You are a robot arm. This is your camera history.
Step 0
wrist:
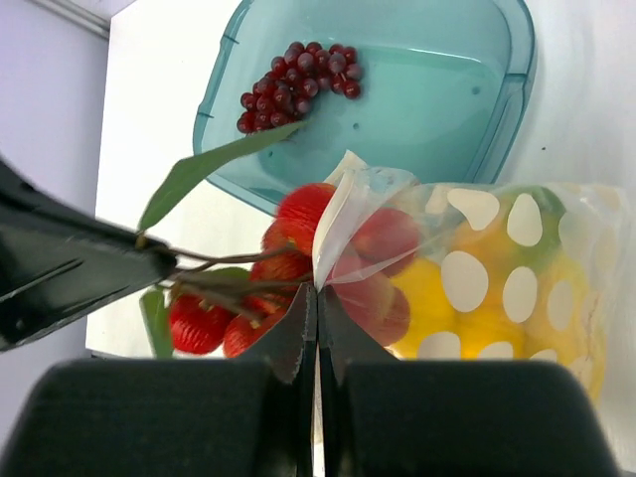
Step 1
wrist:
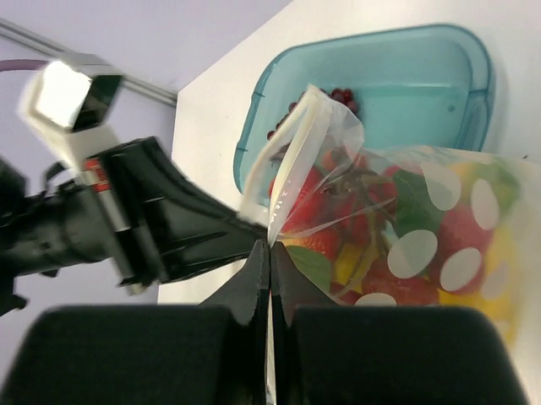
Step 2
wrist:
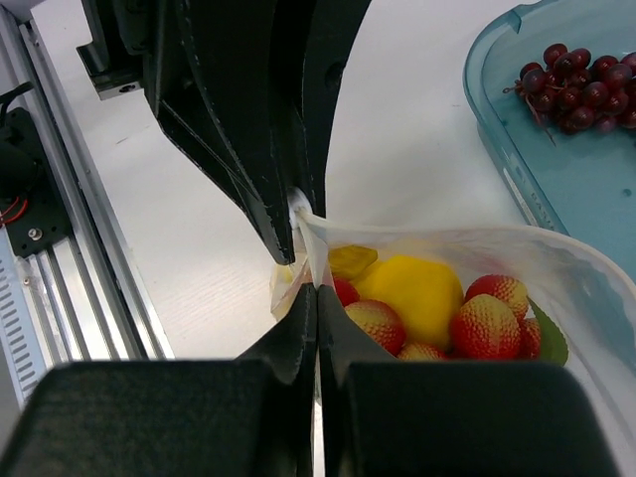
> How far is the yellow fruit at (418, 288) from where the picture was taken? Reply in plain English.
The camera is 8.8 inches from the yellow fruit at (418, 288).
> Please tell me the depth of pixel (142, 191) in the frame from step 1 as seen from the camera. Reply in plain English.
Pixel (142, 191) in the frame from step 1 sits about 8.6 inches away.
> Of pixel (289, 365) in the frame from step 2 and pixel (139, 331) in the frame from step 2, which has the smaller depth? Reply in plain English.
The nearer one is pixel (289, 365) in the frame from step 2.
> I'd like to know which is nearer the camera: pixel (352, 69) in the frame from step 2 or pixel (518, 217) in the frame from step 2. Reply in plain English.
Pixel (518, 217) in the frame from step 2 is closer.
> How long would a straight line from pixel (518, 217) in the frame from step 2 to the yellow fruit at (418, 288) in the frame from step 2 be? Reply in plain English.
8.6 inches
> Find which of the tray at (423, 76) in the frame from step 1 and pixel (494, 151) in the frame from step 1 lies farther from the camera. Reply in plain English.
The tray at (423, 76) in the frame from step 1 is deeper.
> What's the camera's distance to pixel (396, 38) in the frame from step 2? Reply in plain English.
Estimated at 17.9 inches.
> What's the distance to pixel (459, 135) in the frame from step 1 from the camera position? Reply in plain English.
14.9 inches from the camera.
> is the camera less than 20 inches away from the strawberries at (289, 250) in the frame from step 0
Yes.
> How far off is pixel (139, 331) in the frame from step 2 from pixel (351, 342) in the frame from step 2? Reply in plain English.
They're about 15.1 inches apart.
